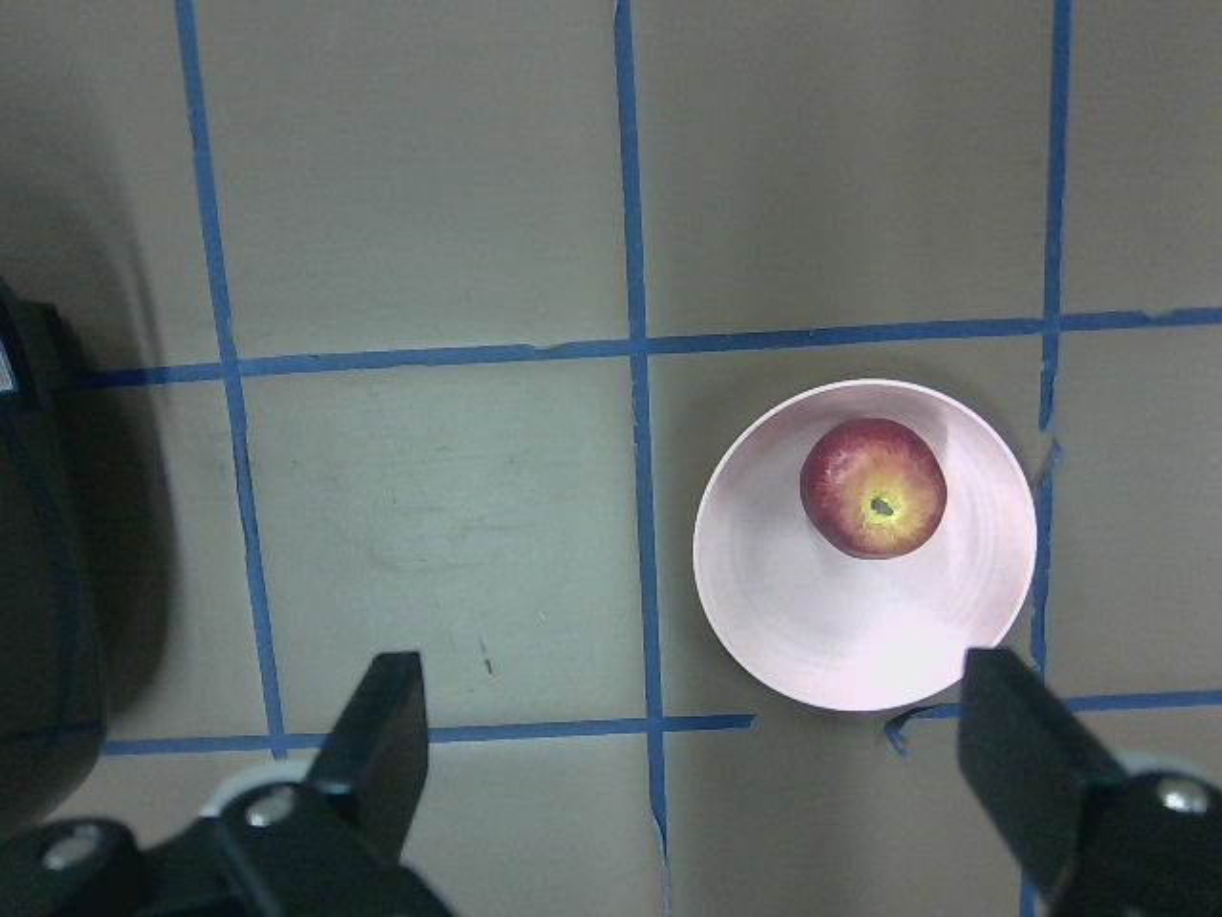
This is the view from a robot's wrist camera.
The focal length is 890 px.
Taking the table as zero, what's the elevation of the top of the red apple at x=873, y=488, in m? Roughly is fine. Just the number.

0.07

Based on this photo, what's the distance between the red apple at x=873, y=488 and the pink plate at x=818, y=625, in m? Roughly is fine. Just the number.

0.12

